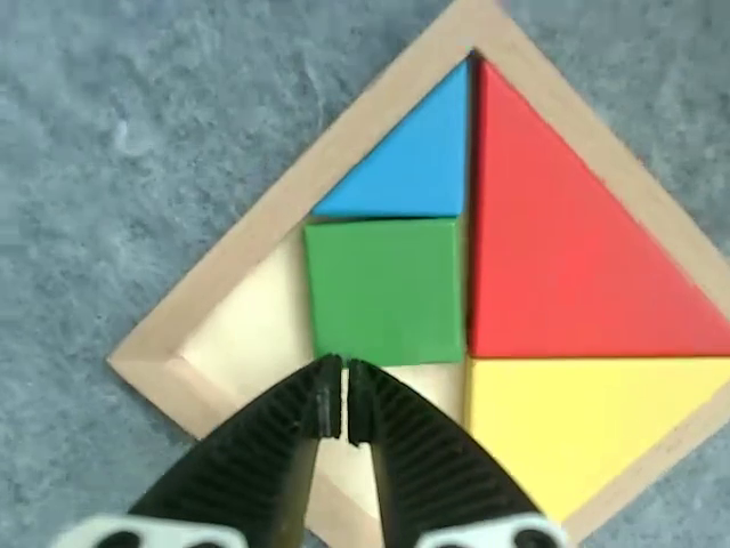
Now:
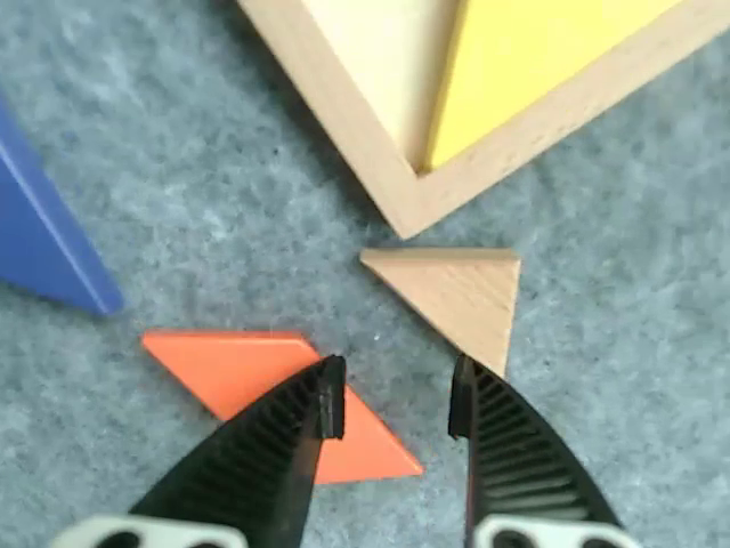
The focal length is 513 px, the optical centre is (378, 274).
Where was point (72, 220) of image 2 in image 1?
out of view
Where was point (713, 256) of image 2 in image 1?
out of view
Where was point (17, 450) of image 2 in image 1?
out of view
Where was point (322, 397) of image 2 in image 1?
on the gripper
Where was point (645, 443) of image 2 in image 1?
out of view
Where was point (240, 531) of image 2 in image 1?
on the gripper
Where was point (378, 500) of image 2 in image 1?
out of view
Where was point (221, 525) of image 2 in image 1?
on the gripper
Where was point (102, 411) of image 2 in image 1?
out of view
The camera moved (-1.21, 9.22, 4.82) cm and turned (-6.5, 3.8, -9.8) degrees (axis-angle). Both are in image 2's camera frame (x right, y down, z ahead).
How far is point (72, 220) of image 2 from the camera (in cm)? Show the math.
Same point in image 1: out of view, so can't triangulate
Depth by eye ≈ 10.9 cm
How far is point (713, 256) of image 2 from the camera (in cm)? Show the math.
Same point in image 1: out of view, so can't triangulate
Depth by eye ≈ 12.0 cm
